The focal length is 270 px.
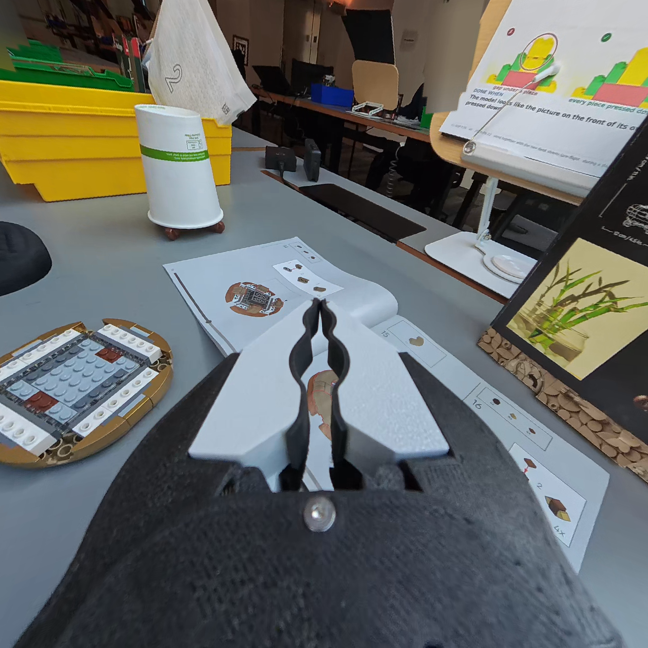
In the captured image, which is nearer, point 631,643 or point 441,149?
point 631,643

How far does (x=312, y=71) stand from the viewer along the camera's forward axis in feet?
8.64

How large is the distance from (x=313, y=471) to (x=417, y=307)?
0.692 feet

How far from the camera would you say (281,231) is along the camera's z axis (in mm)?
397

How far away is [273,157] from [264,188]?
141mm

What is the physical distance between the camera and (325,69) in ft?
8.52

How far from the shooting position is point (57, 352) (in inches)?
7.17

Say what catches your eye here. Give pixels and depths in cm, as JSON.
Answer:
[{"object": "upturned paper cup", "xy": [179, 168], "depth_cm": 29.5}, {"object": "open instruction booklet", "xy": [280, 277], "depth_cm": 31.1}]

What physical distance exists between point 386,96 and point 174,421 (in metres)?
2.29

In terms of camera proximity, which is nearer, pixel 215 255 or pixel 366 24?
pixel 215 255

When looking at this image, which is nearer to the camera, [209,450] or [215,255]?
[209,450]

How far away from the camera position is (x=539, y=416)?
219 mm

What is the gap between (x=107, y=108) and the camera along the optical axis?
47.7 centimetres

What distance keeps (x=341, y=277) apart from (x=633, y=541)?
294 millimetres

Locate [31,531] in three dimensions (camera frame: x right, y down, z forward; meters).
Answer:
(-0.138, 0.098, 0.129)

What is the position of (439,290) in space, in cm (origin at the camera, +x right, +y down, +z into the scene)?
(14.5, -4.2, 34.0)

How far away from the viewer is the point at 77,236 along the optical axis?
0.31 meters

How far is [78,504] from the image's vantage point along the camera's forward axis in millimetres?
139
